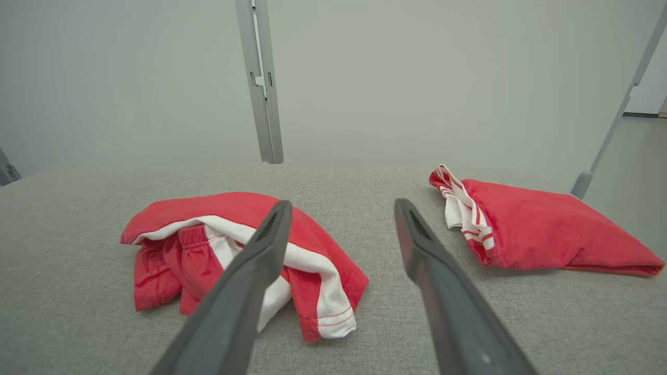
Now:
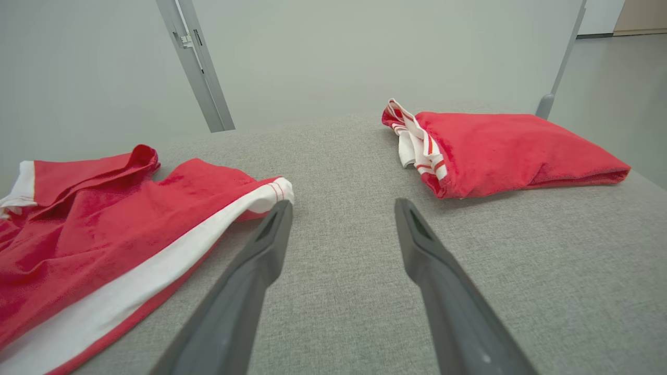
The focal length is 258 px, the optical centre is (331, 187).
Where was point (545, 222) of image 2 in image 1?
[579, 304]
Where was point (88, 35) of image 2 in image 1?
[178, 63]
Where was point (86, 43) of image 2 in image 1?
[174, 69]
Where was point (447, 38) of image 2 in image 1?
[492, 108]
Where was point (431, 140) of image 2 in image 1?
[479, 211]
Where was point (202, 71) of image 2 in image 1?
[266, 106]
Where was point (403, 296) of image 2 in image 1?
hidden
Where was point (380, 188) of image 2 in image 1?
hidden
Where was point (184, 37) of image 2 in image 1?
[258, 77]
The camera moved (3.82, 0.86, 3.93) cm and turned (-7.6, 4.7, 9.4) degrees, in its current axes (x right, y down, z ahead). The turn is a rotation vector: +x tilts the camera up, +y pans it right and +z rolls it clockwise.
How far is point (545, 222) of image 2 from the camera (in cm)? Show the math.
Match in image 1: (579, 304)
Lens distortion: too large to triangulate
Depth ≈ 20.9 cm
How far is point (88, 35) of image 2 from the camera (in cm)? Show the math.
Match in image 1: (178, 63)
Lens distortion: too large to triangulate
Depth ≈ 57.0 cm
